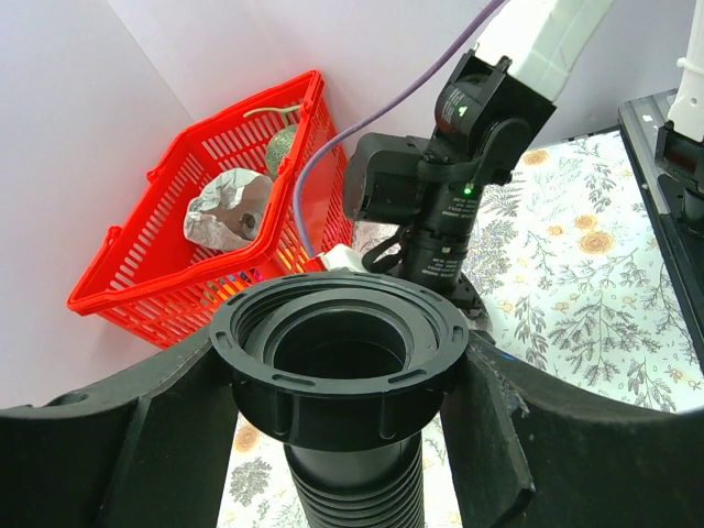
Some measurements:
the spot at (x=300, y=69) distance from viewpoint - 75 centimetres
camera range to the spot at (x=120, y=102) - 73 centimetres
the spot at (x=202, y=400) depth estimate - 10 centimetres
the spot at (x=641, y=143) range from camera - 63 centimetres
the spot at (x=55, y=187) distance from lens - 63 centimetres
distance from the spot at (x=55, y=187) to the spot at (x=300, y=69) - 43 centimetres
